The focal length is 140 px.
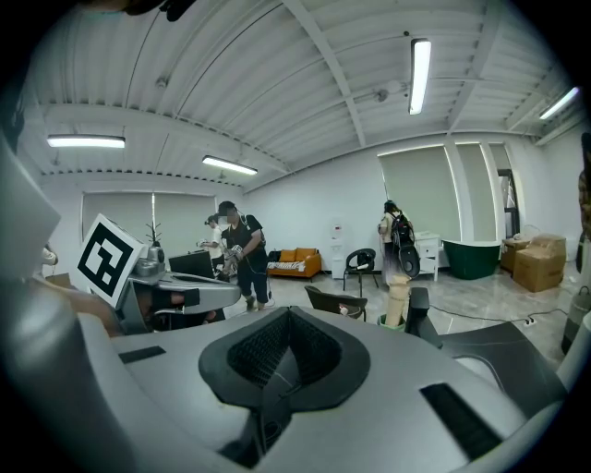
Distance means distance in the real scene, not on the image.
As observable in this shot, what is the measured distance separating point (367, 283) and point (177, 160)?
4263 mm

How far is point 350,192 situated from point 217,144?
2.642 meters

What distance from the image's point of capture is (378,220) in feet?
8.316

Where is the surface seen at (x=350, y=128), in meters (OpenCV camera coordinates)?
(1.029, -1.939, 2.019)

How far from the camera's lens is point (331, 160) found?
113.96 inches

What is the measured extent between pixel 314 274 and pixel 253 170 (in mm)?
2617

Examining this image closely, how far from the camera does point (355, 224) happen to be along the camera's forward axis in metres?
2.757

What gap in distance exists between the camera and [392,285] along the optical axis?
26.2 cm

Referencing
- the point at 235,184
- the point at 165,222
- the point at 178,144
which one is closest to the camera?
the point at 178,144

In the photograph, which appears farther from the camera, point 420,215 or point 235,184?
point 235,184

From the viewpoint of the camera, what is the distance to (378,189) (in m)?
2.496

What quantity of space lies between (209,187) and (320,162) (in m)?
2.961

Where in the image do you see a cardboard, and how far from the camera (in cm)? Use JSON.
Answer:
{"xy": [397, 301], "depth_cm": 24.5}

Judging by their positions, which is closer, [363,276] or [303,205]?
[363,276]

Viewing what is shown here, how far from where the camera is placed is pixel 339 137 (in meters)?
2.273

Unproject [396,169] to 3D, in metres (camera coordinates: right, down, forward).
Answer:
(2.114, -1.385, 2.295)

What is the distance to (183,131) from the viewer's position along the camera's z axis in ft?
4.347

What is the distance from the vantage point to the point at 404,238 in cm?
165.0
